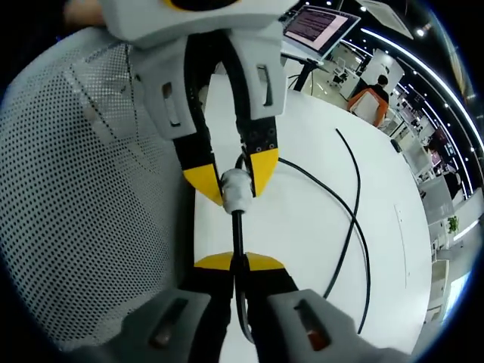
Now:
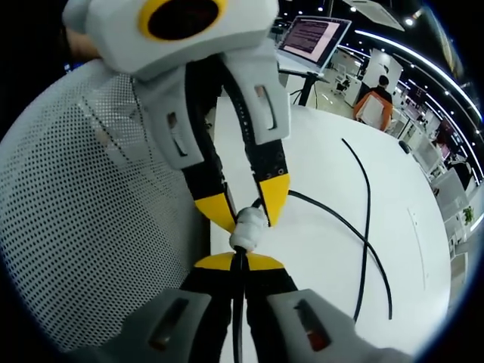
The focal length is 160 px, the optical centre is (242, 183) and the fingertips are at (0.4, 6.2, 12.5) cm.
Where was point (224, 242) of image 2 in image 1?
[208, 217]
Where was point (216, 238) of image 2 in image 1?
[201, 214]
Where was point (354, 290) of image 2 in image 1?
[329, 271]
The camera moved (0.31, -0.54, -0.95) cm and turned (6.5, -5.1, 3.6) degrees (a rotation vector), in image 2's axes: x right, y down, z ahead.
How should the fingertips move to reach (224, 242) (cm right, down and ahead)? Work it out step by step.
Same point in image 1: (208, 217)
Lens distortion: small
Without the rotation = (208, 217) rotated by (-6.5, 5.1, -3.6) degrees = (225, 238)
Parallax in y = 238 - 242 = -4 px, too small to triangulate
Estimated depth ≈ 20.3 cm
Right of the camera ≈ -2.5 cm
Down from the camera ≈ 7.9 cm
Offset = (right, down, depth) - fingertips = (-2.5, 7.9, 20.3) - (0.4, 6.2, 12.5) = (-2.9, 1.7, 7.8) cm
Would the fingertips close on that exact spot? no
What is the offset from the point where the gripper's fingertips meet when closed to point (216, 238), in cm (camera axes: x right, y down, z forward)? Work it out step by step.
Same point in image 1: (201, 214)
Lens distortion: small
Without the rotation = (201, 214) rotated by (-6.5, 5.1, -3.6) degrees = (218, 235)
Parallax in y = 235 - 238 = -3 px, too small to triangulate
Estimated depth ≈ 20.5 cm
Right of the camera ≈ -3.5 cm
Down from the camera ≈ 7.4 cm
Offset = (right, down, depth) - fingertips = (-3.5, 7.4, 20.5) - (0.4, 6.2, 12.5) = (-3.9, 1.2, 8.0) cm
Would the fingertips close on that exact spot? no
